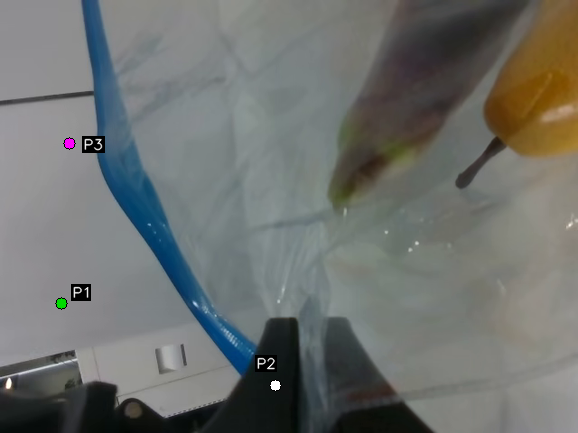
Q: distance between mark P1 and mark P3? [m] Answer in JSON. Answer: {"value_m": 0.142}
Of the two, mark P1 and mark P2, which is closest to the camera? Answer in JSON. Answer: {"value": "mark P2"}
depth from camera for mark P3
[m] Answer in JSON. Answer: {"value_m": 0.370}
